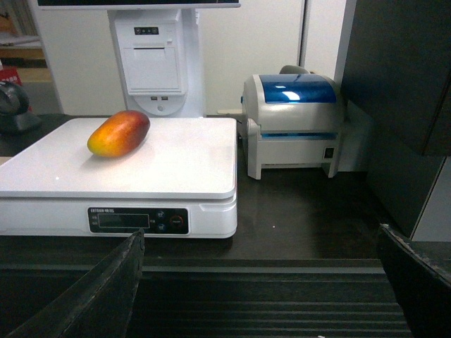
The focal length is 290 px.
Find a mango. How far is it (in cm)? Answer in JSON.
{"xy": [119, 134], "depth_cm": 41.7}
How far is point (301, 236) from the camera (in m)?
0.421
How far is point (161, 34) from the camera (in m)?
0.550
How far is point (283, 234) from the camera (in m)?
0.425
